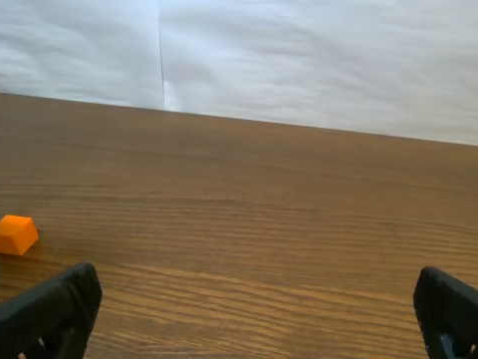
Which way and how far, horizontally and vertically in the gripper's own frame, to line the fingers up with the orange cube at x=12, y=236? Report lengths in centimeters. 23.1cm to the left, 11.4cm down
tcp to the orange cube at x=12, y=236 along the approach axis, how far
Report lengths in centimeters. 16.5cm
